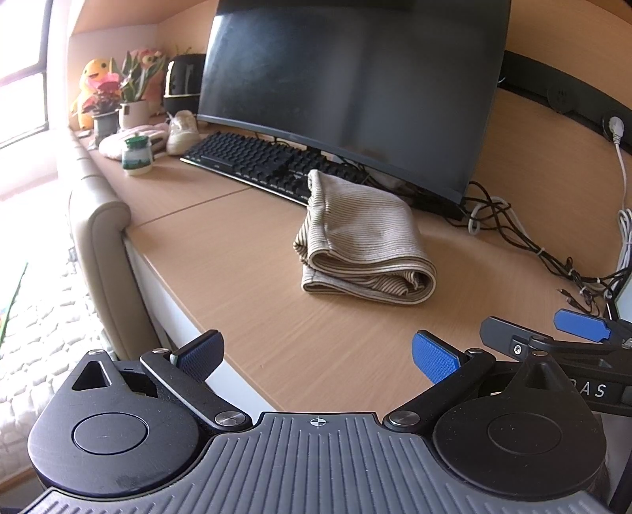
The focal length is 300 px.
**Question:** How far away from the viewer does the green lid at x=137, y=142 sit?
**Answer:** 0.551 m

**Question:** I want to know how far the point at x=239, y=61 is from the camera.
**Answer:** 0.561 m

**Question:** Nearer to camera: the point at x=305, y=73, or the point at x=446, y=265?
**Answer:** the point at x=446, y=265

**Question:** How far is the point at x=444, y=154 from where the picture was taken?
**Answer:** 0.387 m

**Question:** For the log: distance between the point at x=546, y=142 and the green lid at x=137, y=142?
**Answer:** 0.841 m

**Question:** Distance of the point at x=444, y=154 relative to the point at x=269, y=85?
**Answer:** 0.379 m

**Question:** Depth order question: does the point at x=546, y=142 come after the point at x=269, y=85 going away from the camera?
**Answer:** no

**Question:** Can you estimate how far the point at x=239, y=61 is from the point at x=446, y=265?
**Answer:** 0.606 m

